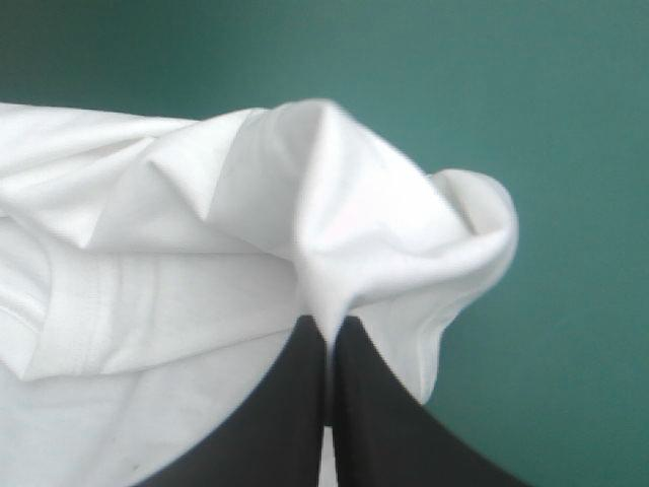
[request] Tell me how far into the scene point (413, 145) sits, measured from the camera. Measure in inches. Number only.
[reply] 8.7
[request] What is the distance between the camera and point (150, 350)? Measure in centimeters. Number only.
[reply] 20.6
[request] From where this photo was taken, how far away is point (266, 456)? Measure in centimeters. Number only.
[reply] 6.5
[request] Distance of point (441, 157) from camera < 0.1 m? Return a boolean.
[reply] false
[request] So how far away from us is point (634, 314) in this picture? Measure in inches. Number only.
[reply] 8.3
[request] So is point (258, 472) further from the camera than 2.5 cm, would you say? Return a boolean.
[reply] true
